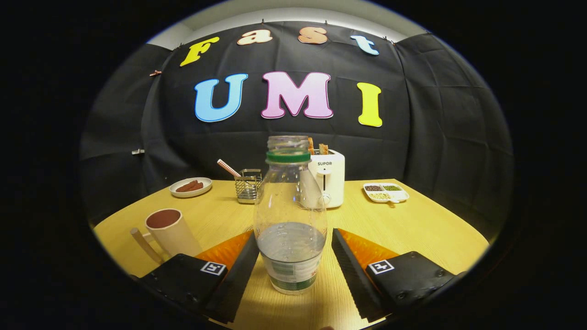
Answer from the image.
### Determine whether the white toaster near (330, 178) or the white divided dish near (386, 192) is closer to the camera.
the white toaster

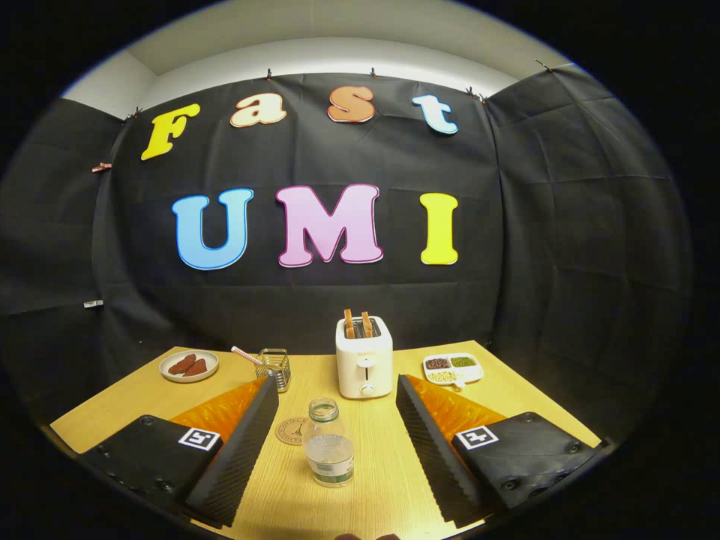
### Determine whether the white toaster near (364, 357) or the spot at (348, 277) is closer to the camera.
the white toaster near (364, 357)

